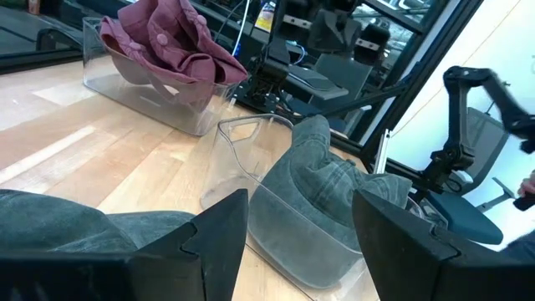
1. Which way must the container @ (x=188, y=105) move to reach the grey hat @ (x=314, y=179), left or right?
Right
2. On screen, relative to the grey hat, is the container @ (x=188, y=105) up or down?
Up
